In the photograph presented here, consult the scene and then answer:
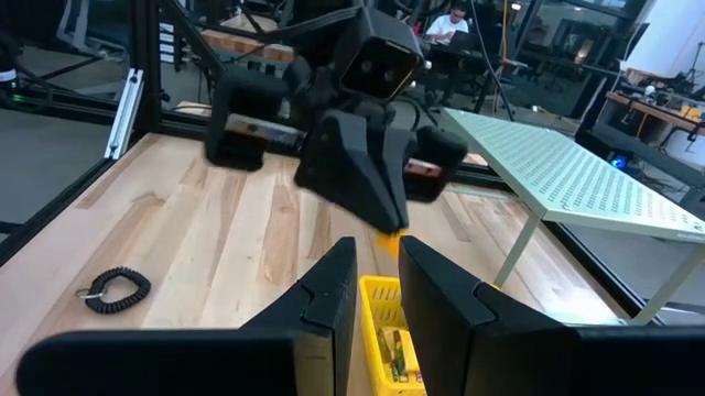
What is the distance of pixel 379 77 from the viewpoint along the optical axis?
0.785 ft

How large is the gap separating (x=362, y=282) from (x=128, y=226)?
28.5cm

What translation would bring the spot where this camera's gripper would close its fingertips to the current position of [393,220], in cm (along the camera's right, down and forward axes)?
(1.1, -0.7, 7.7)

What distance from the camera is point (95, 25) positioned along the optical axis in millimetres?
2508

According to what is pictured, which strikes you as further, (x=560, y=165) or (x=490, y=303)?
(x=560, y=165)

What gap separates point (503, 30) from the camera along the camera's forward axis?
3.78m

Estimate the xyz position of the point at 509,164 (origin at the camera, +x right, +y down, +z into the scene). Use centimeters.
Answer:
(19.2, -4.0, 43.4)

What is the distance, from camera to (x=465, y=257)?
51.3 centimetres

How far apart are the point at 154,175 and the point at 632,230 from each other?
0.60m

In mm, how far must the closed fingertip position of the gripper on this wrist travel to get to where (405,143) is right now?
138

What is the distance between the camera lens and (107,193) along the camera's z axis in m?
0.45

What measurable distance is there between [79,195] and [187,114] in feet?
0.96

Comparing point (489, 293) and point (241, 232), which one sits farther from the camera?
point (241, 232)

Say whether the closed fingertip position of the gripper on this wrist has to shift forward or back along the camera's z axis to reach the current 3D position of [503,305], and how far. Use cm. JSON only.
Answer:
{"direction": "back", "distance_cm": 4.3}

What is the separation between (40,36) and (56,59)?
15.9 centimetres

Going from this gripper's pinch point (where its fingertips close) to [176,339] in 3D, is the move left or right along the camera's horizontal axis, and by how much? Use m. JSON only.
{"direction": "left", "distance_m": 0.027}

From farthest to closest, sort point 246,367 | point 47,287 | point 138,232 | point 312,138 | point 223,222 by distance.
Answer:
point 223,222, point 138,232, point 47,287, point 312,138, point 246,367

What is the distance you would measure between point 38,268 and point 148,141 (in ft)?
1.01

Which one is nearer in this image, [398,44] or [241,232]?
[398,44]

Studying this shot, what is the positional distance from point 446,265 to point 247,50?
169.6cm

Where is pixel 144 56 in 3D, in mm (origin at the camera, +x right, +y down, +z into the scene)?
(-326, -223, 561)

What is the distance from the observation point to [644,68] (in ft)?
11.46

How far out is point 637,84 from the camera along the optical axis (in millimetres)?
3406

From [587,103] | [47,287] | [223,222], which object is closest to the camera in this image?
[47,287]

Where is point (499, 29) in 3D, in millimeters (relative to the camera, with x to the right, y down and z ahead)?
(1574, -1794, 3789)

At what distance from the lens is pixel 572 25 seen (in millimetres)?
3647

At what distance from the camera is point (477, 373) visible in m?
0.06
